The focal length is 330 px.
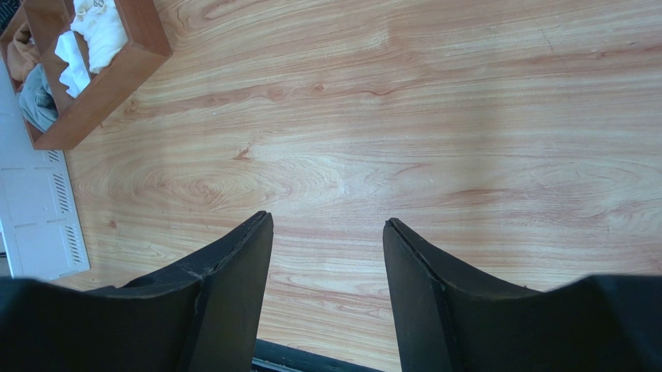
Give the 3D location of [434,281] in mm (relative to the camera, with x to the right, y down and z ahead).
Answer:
(25, 22, 76)

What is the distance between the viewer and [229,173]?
1.203 ft

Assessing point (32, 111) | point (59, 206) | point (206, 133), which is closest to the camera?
point (206, 133)

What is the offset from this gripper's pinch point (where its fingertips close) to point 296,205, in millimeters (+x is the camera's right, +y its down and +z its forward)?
(-30, 3, 181)

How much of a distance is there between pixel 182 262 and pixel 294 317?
0.277m

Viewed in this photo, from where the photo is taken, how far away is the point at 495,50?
24.1cm

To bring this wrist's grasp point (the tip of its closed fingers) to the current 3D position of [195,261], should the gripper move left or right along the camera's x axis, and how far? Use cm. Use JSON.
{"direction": "left", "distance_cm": 3.5}

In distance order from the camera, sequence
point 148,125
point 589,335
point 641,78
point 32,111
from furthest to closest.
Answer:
point 32,111, point 148,125, point 641,78, point 589,335

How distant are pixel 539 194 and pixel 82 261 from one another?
0.601 meters

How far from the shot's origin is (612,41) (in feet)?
0.692

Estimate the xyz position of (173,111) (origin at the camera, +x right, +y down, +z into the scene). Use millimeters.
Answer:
(-184, -88, 399)

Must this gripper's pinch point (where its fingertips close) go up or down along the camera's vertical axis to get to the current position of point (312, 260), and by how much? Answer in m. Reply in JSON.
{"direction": "down", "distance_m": 0.057}

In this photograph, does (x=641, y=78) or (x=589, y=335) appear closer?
(x=589, y=335)

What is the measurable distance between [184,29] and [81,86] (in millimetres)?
154

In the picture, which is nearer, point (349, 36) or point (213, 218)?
point (349, 36)

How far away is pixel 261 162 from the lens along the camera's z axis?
345mm

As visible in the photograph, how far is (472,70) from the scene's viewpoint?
0.816ft

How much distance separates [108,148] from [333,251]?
1.199 ft

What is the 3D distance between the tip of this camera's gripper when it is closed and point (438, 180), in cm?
14.9

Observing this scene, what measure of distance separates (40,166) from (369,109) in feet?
1.652

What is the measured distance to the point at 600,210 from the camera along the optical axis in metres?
0.221

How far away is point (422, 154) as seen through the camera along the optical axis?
0.889 ft

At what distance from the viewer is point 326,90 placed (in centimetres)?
30.5

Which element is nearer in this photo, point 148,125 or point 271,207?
point 271,207

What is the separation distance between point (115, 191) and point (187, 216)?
0.148 meters

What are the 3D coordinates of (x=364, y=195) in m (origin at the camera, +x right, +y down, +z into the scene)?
(0.034, 0.009, 0.297)

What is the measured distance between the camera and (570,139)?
0.737 ft
